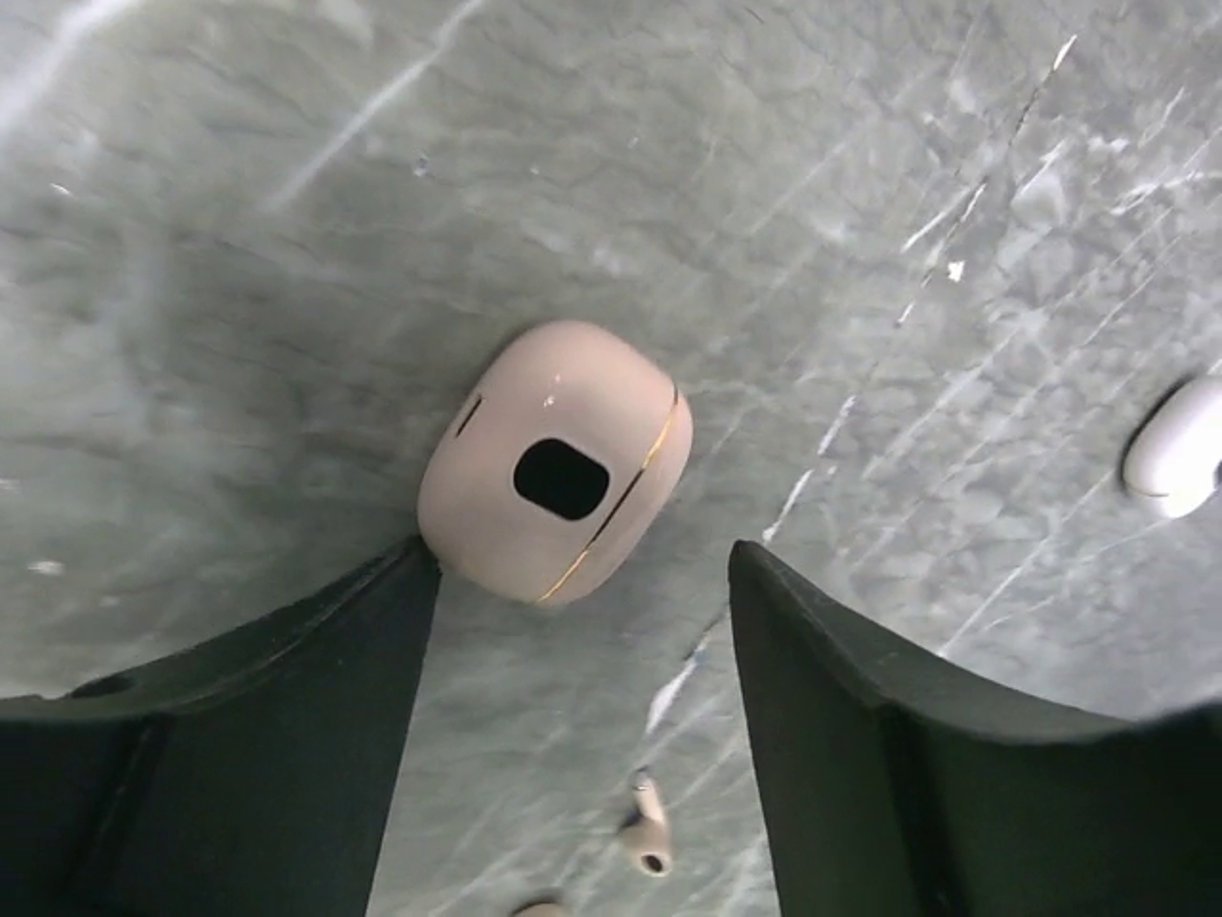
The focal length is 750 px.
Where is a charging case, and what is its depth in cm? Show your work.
Position in the image: (558, 463)
Endpoints: (477, 584), (633, 350)
Size in pixels = √((633 − 477)² + (584 − 350)²) = 281 px
Real size ≈ 5.2 cm
Distance = focal length × real size ÷ size in pixels = 750 × 5.2 ÷ 281 = 13.9 cm
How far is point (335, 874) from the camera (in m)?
0.098
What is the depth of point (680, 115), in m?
0.141
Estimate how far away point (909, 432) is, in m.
0.214
